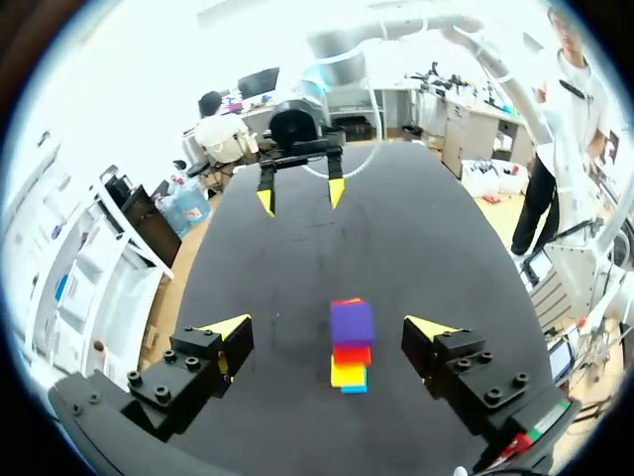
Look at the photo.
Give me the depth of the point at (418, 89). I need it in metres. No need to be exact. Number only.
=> 1.78
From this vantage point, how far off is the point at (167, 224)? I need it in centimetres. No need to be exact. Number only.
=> 146
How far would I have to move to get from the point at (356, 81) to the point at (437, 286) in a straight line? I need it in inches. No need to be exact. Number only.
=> 16
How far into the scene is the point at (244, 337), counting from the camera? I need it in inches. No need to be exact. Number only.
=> 4
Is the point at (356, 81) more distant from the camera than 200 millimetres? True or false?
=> true
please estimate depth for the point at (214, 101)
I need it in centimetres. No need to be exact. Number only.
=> 140
